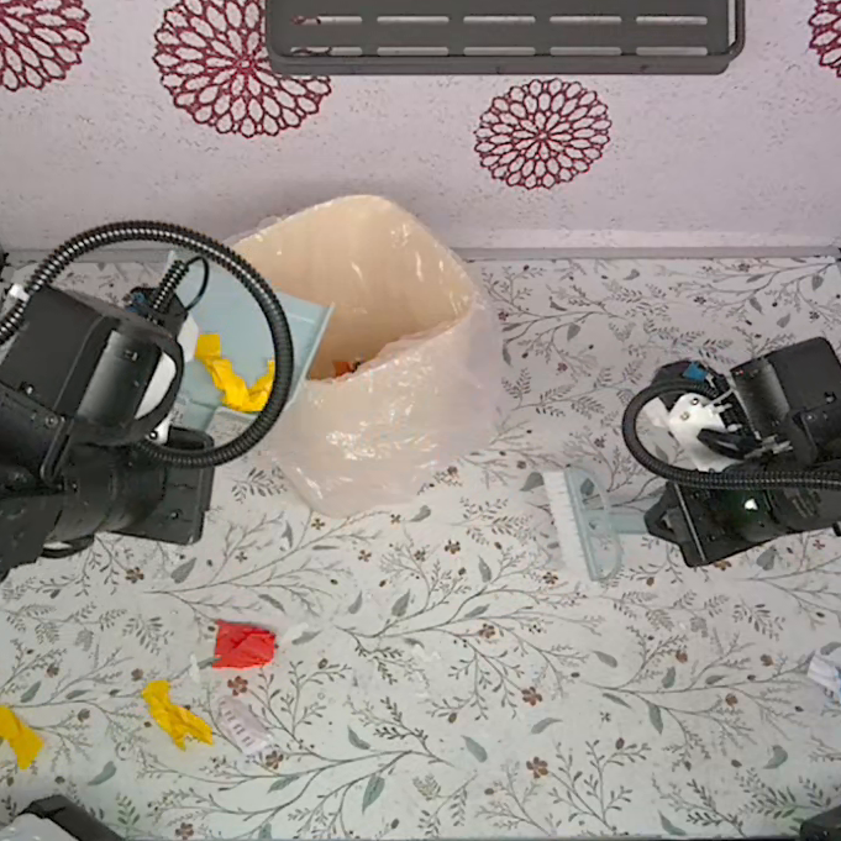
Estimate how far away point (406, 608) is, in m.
0.928
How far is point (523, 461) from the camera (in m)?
1.033
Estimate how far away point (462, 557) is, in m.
0.962
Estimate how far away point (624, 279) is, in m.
1.218
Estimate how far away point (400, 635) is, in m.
0.911
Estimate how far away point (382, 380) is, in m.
0.783
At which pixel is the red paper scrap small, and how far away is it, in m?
(234, 645), 0.889 m
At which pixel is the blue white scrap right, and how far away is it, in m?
(831, 677), 0.869 m
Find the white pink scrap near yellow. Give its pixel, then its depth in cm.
(242, 721), 84.8 cm
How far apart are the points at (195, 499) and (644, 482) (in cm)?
63.1
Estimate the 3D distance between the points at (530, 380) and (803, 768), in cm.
48.5
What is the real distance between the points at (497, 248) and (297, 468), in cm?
54.9
